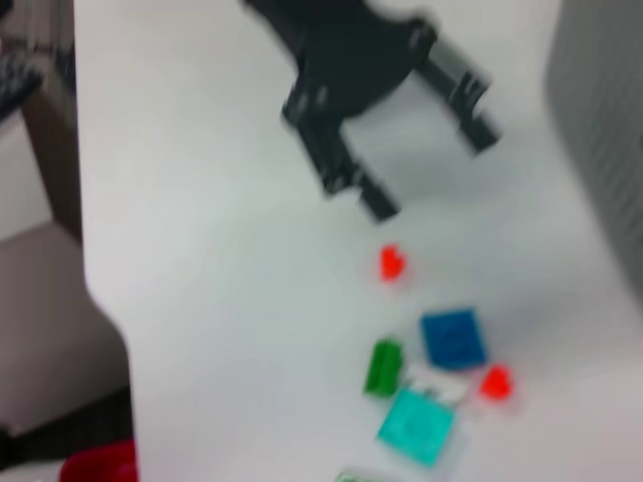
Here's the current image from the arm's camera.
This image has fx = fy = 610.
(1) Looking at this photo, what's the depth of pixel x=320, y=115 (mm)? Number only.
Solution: 308
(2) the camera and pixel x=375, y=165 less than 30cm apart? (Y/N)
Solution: N
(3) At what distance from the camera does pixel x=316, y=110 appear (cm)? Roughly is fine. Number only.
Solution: 31
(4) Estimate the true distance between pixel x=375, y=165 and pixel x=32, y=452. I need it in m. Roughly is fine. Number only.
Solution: 0.94
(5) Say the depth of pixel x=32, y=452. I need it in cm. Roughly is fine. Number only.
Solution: 106
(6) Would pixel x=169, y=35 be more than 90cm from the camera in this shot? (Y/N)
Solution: N
